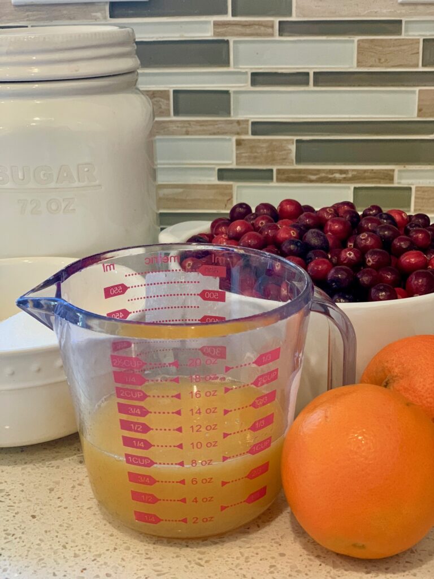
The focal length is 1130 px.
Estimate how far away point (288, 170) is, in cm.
93.1
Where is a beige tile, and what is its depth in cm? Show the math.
Location: (335, 175)
Opposite edges: (276, 175), (394, 175)
Apparent size = 394 - 276 = 118 px
True size ≈ 9.7 cm
Distance = focal length · true size / apparent size = 1130 · 9.7 / 118 = 92.9 cm
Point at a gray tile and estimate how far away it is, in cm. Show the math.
Location: (339, 27)
Opposite edges: (279, 28), (402, 27)
Apparent size = √((402 - 279)² + (28 - 27)²) = 123 px
True size ≈ 9.6 cm
Distance = focal length · true size / apparent size = 1130 · 9.6 / 123 = 88.2 cm
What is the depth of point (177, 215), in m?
0.958
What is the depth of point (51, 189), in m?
0.713
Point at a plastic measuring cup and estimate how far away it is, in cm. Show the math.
Location: (183, 378)
Opposite edges: (174, 246), (197, 535)
Apparent size = √((197 - 174)² + (535 - 246)²) = 290 px
True size ≈ 13.7 cm
Distance = focal length · true size / apparent size = 1130 · 13.7 / 290 = 53.4 cm
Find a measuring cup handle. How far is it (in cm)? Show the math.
Location: (345, 335)
Opposite edges: (321, 290), (347, 383)
Apparent size = √((347 - 321)² + (383 - 290)²) = 97 px
True size ≈ 4.8 cm
Distance = focal length · true size / apparent size = 1130 · 4.8 / 97 = 55.9 cm
